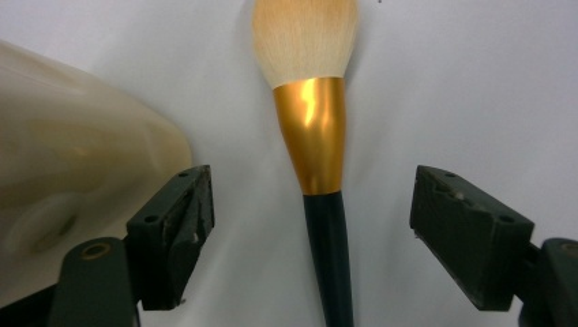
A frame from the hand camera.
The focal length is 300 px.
Query: How much distance separates the camera from the cup at pixel x=75, y=169 in cm? Round it. Leave out the unit.
Result: 7
Query: How far away from the viewer does pixel x=214, y=52 sit in cm? Round it. Leave out the unit.
Result: 14
Query: Need the farther of the brush at pixel x=316, y=136 and pixel x=259, y=229 from the camera.
Result: pixel x=259, y=229
Query: In this picture, how far from the camera is pixel x=480, y=262 in cm? Round it. Leave out the unit.
Result: 7
